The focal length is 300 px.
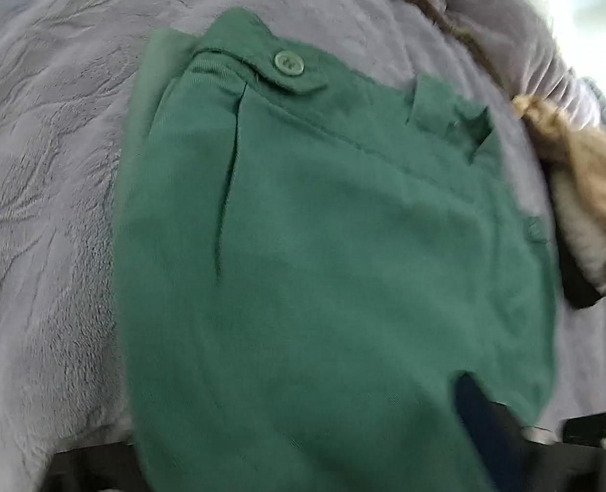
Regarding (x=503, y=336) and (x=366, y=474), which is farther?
(x=503, y=336)

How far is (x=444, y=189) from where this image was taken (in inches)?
8.41

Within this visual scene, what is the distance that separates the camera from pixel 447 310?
0.605 ft

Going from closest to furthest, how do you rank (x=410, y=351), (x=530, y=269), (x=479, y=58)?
1. (x=410, y=351)
2. (x=530, y=269)
3. (x=479, y=58)

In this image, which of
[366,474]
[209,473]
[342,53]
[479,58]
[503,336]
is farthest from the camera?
[479,58]

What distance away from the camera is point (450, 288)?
0.192 m

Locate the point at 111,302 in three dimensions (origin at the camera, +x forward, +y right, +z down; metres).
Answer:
(0.086, -0.066, 0.016)

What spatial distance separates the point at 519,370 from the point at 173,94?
0.372 meters

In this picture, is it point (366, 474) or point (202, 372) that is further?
point (366, 474)

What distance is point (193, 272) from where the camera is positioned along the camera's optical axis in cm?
10.3

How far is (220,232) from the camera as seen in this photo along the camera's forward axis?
11.3cm

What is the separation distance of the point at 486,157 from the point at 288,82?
221mm

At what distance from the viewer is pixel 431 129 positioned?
20.8cm

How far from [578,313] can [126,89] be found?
87.3cm

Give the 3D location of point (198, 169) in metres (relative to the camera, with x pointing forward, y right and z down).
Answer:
(0.112, -0.041, -0.031)

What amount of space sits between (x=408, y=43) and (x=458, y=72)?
0.248ft

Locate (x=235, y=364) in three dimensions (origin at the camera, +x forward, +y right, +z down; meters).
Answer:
(0.106, -0.027, 0.044)

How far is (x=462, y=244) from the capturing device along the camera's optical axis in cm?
21.1

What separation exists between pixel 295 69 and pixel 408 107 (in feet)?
0.339

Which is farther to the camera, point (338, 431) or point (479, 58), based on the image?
point (479, 58)

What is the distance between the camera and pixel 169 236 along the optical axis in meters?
0.098

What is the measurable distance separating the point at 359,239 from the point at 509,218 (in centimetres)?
23.7

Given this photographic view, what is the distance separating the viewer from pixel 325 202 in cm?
14.7
